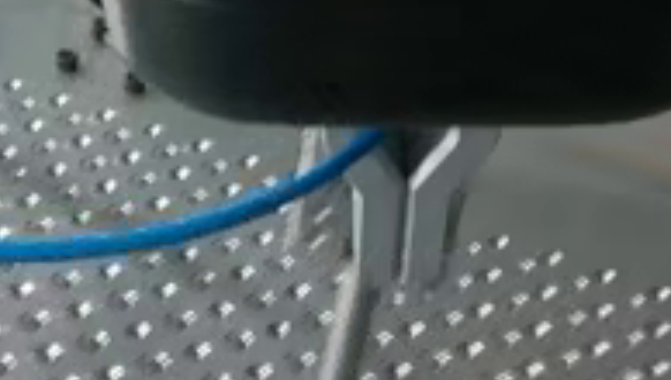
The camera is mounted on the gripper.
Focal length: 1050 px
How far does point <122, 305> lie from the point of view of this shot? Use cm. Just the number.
33.7

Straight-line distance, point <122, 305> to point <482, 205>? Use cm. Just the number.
14.6

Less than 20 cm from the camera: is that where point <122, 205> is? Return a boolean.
False

